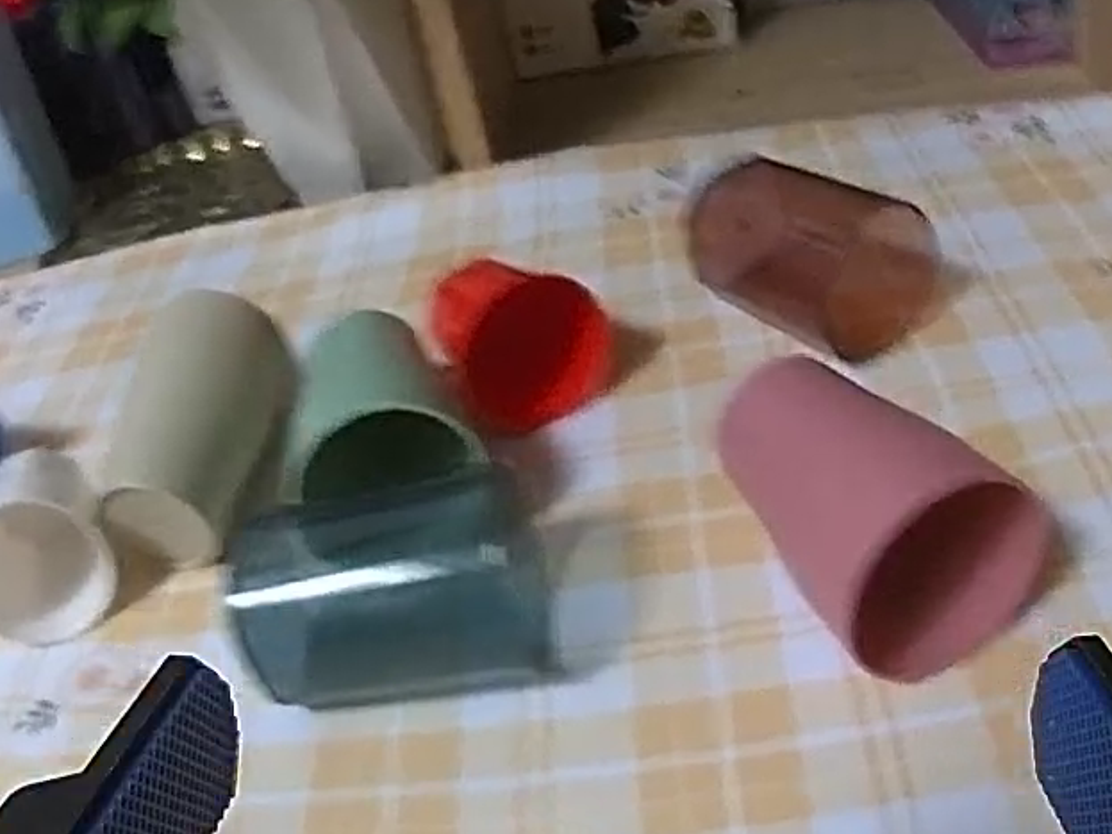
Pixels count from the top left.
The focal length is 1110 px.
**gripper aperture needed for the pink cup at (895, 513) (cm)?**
around 6.3 centimeters

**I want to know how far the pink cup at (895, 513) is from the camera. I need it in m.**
around 0.292 meters

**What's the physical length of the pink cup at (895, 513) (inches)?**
around 4.6 inches

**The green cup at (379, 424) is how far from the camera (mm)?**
around 396 millimeters

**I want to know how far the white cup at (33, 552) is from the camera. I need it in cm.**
around 38.9 centimeters

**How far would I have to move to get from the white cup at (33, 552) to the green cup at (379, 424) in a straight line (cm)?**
around 15.4 centimeters

